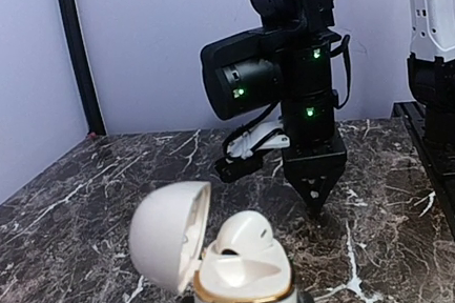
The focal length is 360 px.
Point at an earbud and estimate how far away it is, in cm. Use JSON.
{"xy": [246, 233], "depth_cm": 9.2}
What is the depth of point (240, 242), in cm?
8.9
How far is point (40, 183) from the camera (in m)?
0.610
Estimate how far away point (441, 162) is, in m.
0.450
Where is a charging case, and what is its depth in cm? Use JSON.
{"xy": [242, 277], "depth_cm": 7.2}
